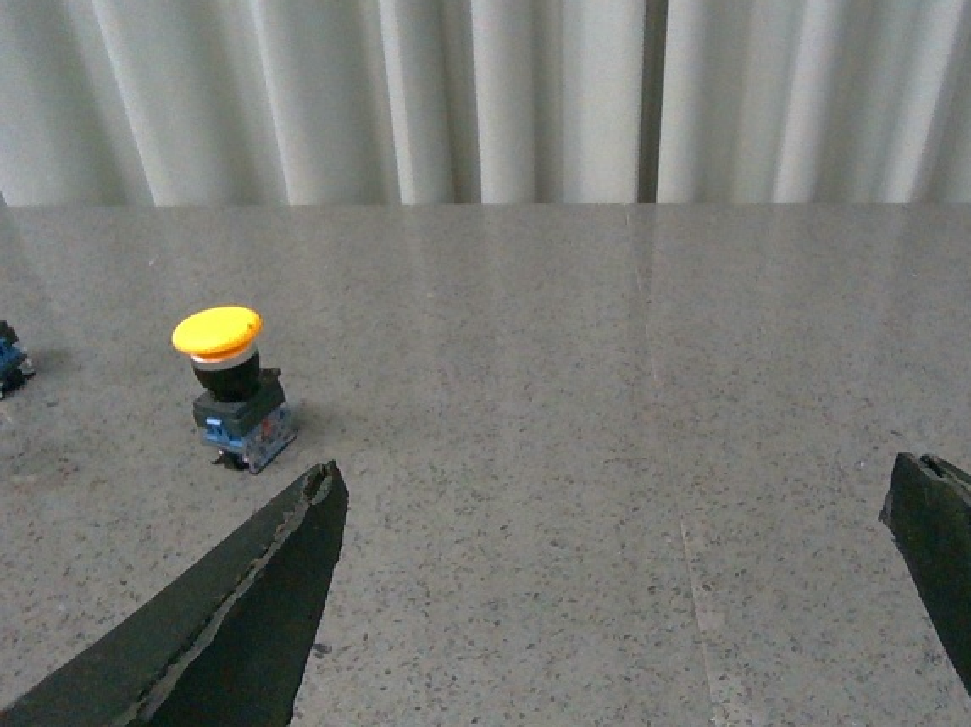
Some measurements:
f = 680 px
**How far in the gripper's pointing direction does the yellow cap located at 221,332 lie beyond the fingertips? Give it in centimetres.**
19.4 centimetres

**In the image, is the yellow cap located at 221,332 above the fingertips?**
yes

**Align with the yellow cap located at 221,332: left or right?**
left

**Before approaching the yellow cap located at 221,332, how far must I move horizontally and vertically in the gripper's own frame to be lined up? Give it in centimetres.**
left by 15.9 centimetres, down by 8.9 centimetres

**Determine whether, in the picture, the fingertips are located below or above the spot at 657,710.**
above

